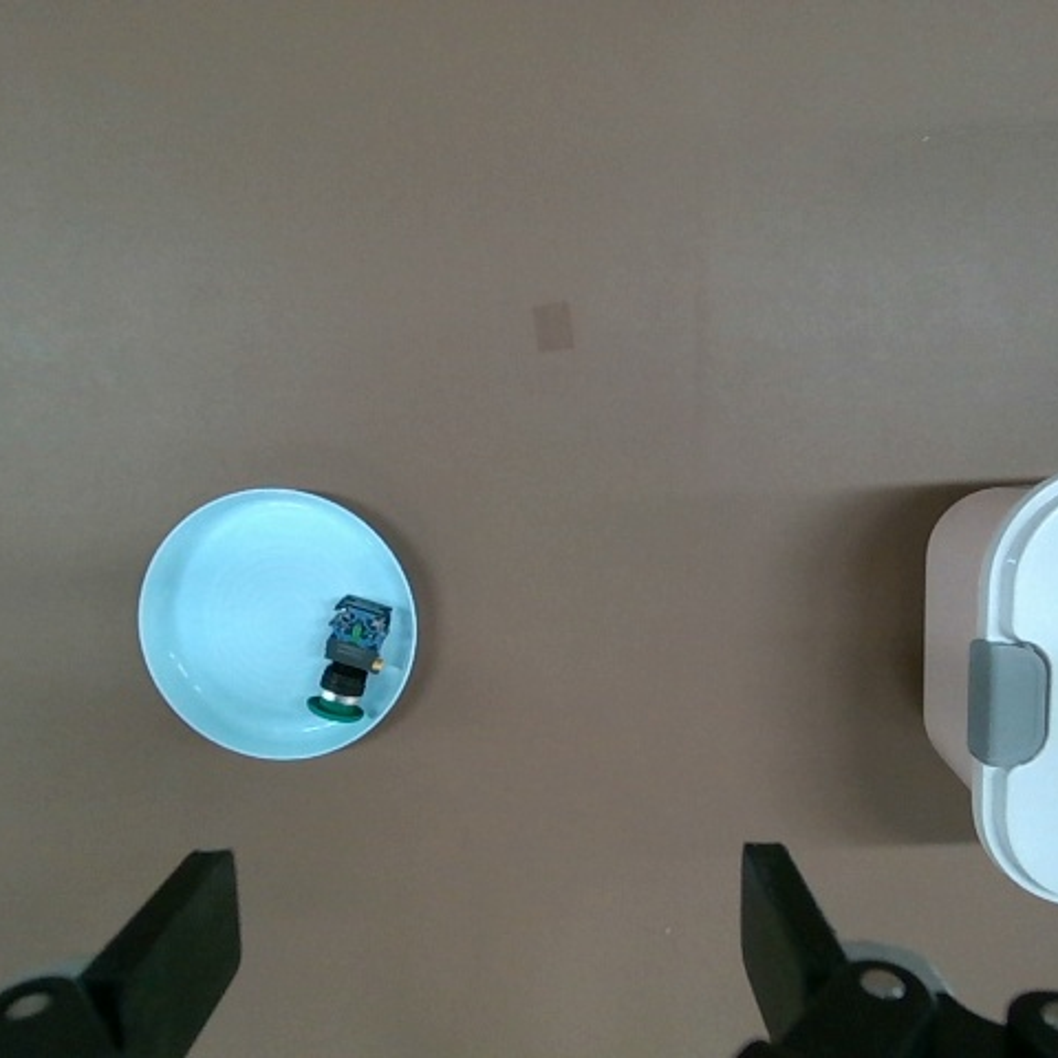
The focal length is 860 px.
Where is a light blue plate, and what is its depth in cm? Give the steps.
Position in the image: (250, 574)
Edge pixels: (139, 624), (413, 624)
Apparent size = 413 - 139 = 274 px
Real size ≈ 18.3 cm
Depth = focal length × real size / apparent size = 860 × 18.3 / 274 = 57.4 cm
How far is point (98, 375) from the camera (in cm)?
56.0
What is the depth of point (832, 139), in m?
0.538
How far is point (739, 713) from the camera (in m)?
0.591
